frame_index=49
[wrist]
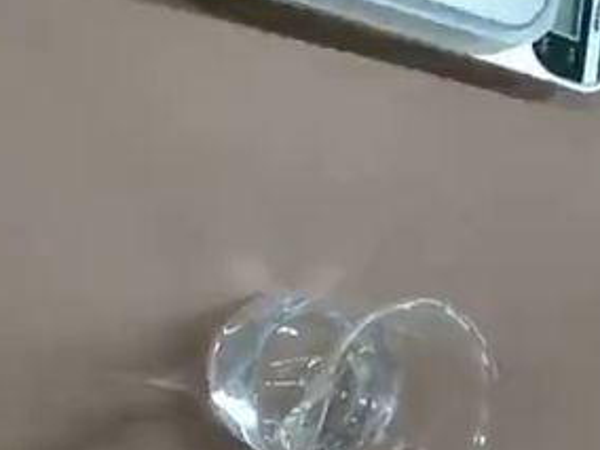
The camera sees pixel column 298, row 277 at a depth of twenty-seven centimetres.
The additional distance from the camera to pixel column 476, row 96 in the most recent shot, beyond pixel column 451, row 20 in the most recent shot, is five centimetres.
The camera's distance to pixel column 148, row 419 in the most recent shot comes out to twenty-five centimetres.
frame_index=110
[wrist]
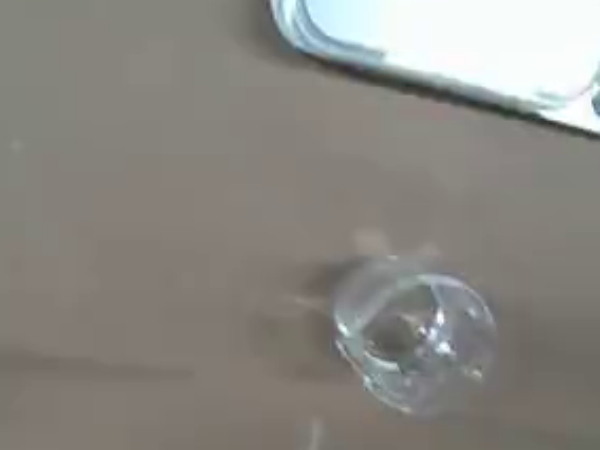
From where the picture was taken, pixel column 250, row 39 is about thirty-eight centimetres away.
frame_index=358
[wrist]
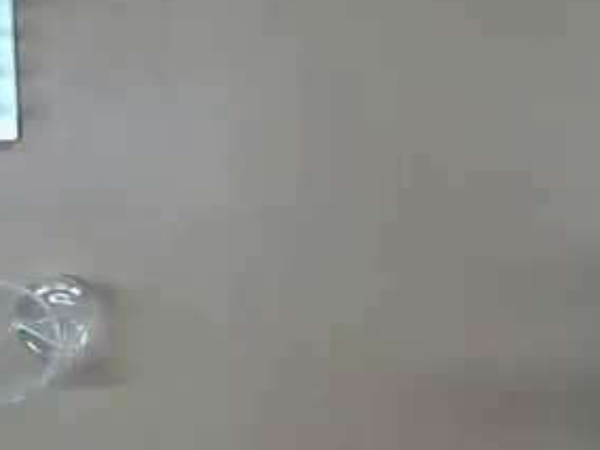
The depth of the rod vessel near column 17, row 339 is sixty-two centimetres.
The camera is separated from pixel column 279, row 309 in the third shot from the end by twenty-six centimetres.
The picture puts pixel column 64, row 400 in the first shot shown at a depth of twenty-three centimetres.
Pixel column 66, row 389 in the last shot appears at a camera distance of sixty-two centimetres.
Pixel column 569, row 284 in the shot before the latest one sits forty-one centimetres from the camera.
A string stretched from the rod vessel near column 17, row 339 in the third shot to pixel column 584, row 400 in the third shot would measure forty-three centimetres.
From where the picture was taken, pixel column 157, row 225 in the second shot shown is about thirty-eight centimetres away.
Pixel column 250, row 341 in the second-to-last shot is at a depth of forty centimetres.
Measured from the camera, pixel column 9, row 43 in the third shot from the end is twenty-three centimetres away.
